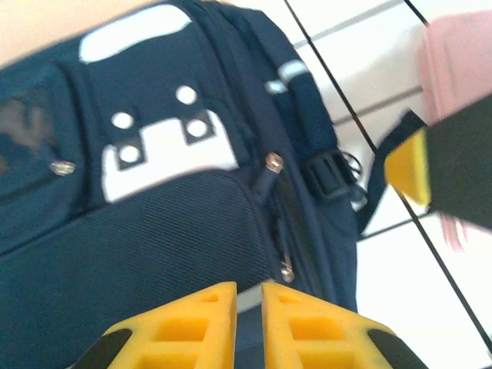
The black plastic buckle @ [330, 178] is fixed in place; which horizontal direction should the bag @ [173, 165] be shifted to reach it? right
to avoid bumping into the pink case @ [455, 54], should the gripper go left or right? left
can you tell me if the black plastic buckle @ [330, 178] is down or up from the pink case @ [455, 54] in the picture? down
